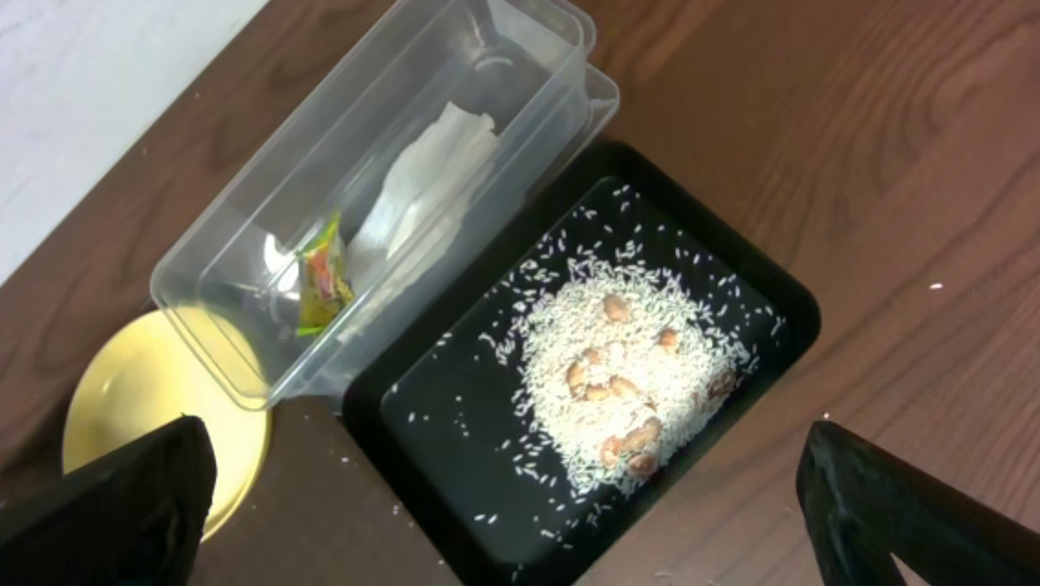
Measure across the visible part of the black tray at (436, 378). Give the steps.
Real size: about 28.6 cm
Edge pixels: (420, 525), (722, 223)
Size in pixels = sqrt((722 - 420)^2 + (525 - 223)^2) = 427 px
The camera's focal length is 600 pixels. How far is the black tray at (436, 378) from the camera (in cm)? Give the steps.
Depth = focal length * real size / size in pixels = 600 * 28.6 / 427 = 40.2 cm
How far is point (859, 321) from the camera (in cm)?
37.3
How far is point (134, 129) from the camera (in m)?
0.560
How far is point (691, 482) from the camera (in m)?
0.372
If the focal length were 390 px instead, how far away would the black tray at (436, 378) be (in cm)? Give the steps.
Depth = focal length * real size / size in pixels = 390 * 28.6 / 427 = 26.1 cm
